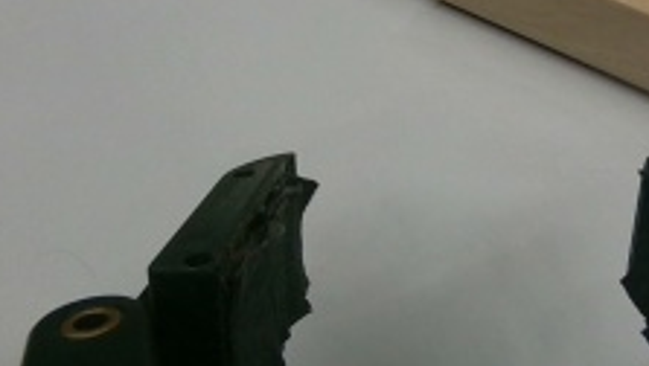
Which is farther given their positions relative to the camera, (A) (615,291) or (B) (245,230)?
(A) (615,291)

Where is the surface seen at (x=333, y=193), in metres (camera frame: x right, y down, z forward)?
(0.003, 0.003, 0.173)

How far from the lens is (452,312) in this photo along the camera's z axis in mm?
151

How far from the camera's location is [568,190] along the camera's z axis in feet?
0.55

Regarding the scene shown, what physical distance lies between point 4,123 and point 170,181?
0.05 metres

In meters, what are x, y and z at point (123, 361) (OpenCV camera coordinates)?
(-0.019, 0.018, 0.065)

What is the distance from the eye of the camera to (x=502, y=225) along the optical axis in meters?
0.16

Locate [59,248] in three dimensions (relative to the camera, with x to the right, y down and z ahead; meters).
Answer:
(-0.065, 0.016, 0.168)

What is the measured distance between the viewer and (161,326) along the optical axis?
0.242ft

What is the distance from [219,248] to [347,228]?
9.3 cm

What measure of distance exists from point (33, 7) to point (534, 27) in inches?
6.46

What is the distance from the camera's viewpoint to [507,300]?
0.15 m

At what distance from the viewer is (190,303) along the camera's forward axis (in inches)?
2.84

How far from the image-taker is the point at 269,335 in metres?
0.09

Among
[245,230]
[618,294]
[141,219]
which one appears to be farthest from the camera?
[141,219]

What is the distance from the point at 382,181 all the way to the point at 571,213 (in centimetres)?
5.2

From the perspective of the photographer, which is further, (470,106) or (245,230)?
(470,106)

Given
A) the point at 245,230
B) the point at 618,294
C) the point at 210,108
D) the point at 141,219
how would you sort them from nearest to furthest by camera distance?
the point at 245,230 < the point at 618,294 < the point at 141,219 < the point at 210,108

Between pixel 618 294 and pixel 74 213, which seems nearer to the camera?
pixel 618 294

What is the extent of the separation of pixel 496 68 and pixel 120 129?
0.11 meters

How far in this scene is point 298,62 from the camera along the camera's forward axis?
0.662 ft

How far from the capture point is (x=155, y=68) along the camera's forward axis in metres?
0.20
